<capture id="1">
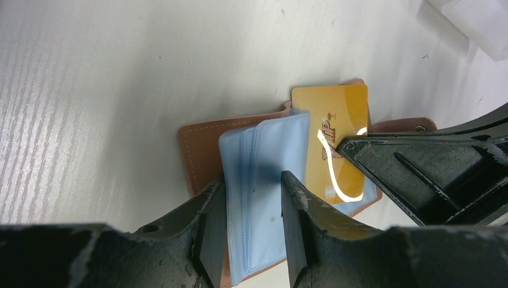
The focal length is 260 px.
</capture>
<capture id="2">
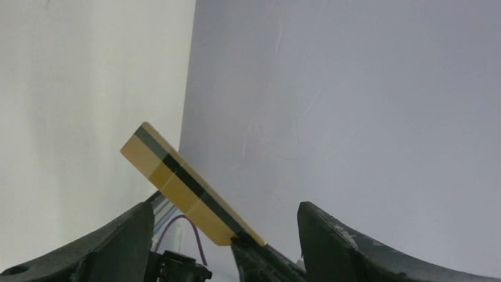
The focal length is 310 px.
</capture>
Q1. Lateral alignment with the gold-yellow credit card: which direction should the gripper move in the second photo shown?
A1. left

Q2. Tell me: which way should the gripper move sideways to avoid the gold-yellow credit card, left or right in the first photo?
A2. left

